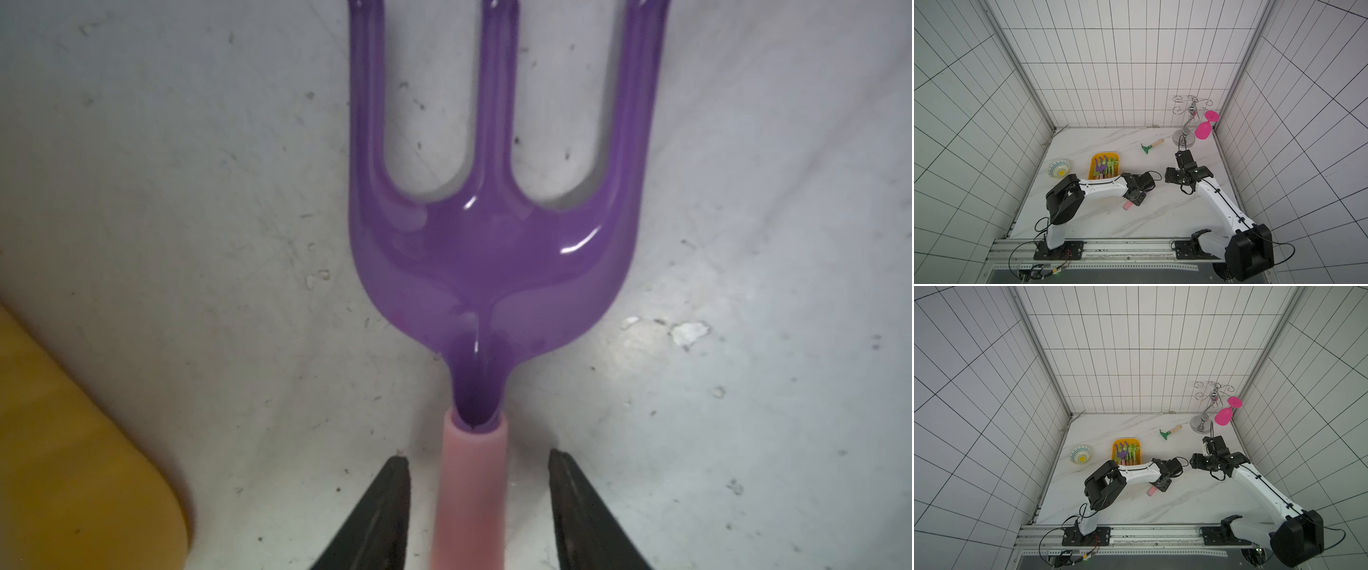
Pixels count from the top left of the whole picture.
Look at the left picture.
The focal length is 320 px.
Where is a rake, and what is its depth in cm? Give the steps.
Location: (486, 257)
Edges: (362, 284), (622, 284)
Apparent span = 622 − 362 = 260 px
Actual span ≈ 6.5 cm
Distance = focal length × actual span / apparent span = 320 × 6.5 / 260 = 8.0 cm
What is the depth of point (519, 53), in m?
0.069
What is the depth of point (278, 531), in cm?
11.1
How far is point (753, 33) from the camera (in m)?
0.063
